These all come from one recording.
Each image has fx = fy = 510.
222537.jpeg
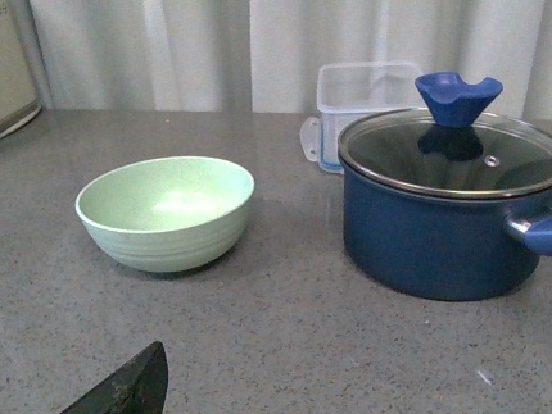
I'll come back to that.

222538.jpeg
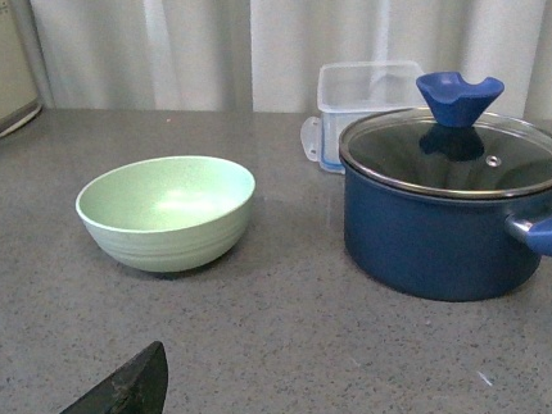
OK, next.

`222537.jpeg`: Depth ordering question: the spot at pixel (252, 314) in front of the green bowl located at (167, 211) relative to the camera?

Yep.

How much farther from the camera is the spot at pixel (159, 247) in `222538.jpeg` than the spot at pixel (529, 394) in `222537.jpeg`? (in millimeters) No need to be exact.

87 millimeters.

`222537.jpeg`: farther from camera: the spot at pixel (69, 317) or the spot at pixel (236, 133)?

The spot at pixel (236, 133).

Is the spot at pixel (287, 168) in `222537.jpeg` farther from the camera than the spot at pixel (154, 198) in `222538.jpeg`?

Yep.

